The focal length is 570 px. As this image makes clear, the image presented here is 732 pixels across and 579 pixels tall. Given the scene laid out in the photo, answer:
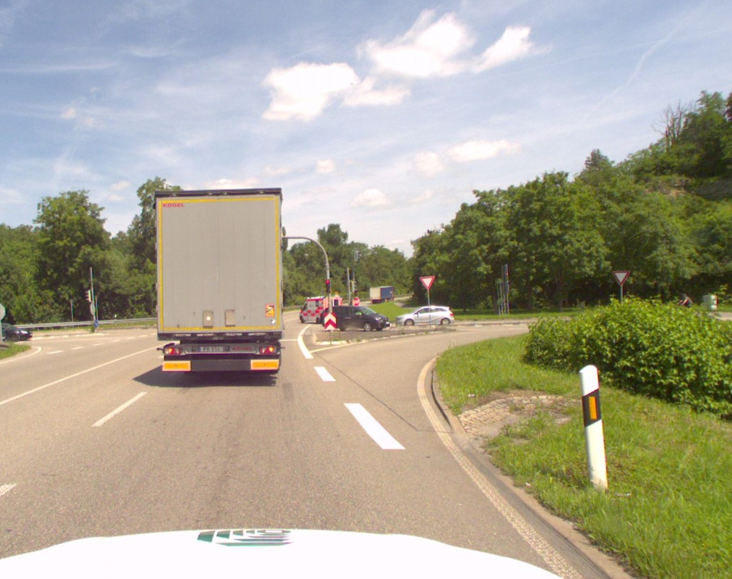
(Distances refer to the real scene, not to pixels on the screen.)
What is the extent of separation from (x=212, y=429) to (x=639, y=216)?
56.6m

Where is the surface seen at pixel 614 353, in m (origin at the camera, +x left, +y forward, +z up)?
(-3.99, 10.81, -1.08)

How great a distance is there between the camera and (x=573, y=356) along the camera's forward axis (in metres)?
11.9

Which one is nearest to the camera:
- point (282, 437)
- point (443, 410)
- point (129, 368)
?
point (282, 437)

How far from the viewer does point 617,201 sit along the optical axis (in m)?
60.1

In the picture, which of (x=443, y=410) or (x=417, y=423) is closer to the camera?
(x=417, y=423)

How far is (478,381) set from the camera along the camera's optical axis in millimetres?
10325

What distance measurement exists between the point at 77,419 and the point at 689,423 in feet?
25.8

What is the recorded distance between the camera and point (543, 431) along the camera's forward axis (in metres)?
6.27

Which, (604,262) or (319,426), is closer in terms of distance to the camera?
(319,426)

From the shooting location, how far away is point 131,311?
60931 millimetres

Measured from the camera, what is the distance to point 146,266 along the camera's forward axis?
66953mm

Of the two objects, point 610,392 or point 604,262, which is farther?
point 604,262

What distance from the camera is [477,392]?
962 centimetres

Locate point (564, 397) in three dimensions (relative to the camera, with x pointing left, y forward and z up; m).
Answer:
(-2.75, 9.15, -1.56)

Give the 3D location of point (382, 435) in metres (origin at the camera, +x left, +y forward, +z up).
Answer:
(-0.14, 7.09, -1.75)

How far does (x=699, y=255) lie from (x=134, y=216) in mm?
61342

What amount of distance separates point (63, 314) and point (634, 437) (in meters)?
59.2

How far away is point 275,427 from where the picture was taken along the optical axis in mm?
7367

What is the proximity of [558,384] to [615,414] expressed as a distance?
2.18 metres

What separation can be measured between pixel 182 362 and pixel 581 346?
738cm

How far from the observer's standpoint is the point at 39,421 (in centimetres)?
731

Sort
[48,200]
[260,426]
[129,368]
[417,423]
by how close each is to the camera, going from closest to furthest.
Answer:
[260,426] → [417,423] → [129,368] → [48,200]
